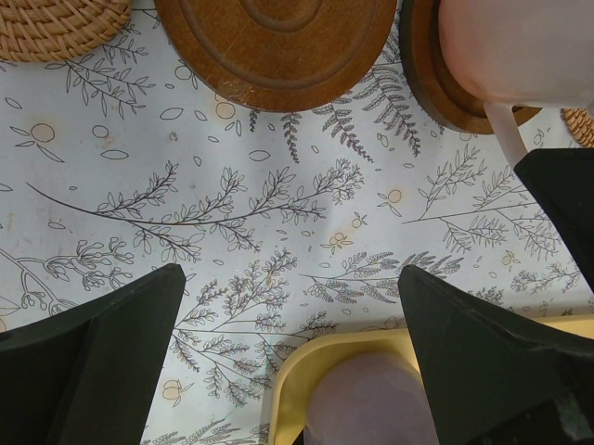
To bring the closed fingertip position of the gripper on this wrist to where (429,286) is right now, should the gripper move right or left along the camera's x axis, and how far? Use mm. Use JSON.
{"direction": "right", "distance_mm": 47}

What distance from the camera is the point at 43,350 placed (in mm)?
69

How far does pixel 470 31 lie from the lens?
0.16 meters

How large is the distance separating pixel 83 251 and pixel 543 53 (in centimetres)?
21.1

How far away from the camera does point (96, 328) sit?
87mm

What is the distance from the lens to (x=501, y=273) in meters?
0.25

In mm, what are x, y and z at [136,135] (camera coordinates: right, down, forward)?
(-74, -42, 163)

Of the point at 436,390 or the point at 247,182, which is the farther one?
the point at 247,182

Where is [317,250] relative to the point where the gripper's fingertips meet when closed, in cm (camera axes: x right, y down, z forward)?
(1.4, -0.5, 5.8)

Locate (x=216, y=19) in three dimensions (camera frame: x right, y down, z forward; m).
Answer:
(-0.035, -0.088, 0.151)

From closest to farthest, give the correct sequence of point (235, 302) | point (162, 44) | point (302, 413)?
point (162, 44), point (235, 302), point (302, 413)

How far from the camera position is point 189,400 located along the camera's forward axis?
0.698ft

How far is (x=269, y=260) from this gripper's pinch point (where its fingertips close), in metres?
0.05

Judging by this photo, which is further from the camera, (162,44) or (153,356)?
(162,44)

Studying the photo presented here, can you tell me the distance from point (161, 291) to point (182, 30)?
0.10 metres

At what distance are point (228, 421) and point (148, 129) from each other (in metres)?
0.18

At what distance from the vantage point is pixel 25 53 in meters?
0.14

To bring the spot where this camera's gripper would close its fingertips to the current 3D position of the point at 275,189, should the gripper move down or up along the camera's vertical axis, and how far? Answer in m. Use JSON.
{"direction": "up", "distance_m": 0.039}

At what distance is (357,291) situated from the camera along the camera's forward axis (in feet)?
0.73

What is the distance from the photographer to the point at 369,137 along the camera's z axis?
0.20 m

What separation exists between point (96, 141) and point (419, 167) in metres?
0.17

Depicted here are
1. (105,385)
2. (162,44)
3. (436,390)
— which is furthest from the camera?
(162,44)

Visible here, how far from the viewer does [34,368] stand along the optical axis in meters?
0.07

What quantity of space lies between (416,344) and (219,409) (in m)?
0.14

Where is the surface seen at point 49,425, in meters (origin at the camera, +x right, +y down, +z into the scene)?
(-0.050, 0.040, 0.072)

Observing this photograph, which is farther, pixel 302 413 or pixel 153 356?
pixel 302 413

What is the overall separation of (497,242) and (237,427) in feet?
0.69
